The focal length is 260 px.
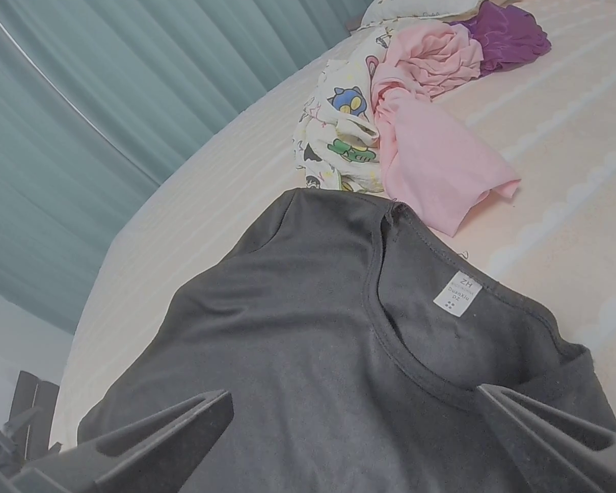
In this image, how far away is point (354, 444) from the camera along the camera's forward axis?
0.130m

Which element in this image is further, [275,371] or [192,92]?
[192,92]

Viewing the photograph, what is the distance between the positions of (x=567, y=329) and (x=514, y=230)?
8.1cm

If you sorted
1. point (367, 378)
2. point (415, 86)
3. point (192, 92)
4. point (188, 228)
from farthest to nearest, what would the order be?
point (192, 92) → point (188, 228) → point (415, 86) → point (367, 378)

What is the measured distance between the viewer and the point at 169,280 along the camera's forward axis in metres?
0.444

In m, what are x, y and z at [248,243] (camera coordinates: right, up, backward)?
(-0.070, 0.003, -0.308)

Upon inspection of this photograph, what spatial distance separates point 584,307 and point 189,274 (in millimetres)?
465

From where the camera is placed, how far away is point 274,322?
0.225 meters

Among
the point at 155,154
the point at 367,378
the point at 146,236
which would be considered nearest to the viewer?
the point at 367,378

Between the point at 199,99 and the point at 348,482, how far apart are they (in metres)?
1.575

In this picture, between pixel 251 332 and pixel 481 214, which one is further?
pixel 251 332

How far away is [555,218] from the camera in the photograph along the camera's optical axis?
13.8 centimetres

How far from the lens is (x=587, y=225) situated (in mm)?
120

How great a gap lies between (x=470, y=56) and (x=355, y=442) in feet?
1.446

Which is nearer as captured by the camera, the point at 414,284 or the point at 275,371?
the point at 414,284

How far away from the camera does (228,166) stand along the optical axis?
62.7cm

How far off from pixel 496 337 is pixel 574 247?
8.6 centimetres

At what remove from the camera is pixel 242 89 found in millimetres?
1290

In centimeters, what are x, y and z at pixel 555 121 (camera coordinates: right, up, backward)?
(23.9, 13.1, -17.7)

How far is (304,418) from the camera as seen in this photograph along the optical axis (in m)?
0.160

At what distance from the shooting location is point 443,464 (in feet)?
0.327

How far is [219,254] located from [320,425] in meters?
0.286

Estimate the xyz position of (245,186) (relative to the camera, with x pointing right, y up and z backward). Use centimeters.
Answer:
(-11.5, 10.8, -47.7)
